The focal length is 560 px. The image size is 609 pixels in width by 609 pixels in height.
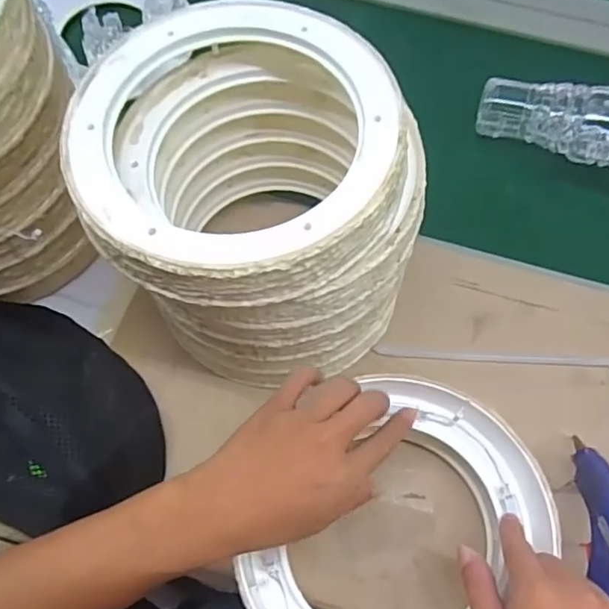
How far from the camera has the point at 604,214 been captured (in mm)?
781

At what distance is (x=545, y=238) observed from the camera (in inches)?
33.71

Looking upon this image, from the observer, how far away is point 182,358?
1.606ft

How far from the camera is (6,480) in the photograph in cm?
38.2

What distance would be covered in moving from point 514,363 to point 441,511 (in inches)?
5.68

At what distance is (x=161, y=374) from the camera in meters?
0.479

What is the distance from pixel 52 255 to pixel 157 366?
0.127 m

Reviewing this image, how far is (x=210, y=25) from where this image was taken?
0.391 meters

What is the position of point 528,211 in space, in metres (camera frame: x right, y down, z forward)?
(0.339, -0.137, 0.870)

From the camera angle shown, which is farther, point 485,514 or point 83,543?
point 485,514

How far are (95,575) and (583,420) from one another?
1.271ft

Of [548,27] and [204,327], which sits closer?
[204,327]

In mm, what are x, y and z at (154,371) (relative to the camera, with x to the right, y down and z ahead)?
(-127, 58, 479)

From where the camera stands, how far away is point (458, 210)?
94.6 cm

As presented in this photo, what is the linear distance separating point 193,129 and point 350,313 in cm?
18.8

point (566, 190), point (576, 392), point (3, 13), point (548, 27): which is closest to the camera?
point (3, 13)

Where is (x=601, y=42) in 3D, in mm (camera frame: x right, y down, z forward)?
(354, -307, 704)

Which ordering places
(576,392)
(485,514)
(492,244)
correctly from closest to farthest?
1. (485,514)
2. (576,392)
3. (492,244)

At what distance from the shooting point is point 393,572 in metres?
0.411

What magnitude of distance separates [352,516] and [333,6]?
0.714m

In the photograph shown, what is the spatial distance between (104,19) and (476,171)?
1.882ft

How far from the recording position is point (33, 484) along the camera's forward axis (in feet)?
1.257
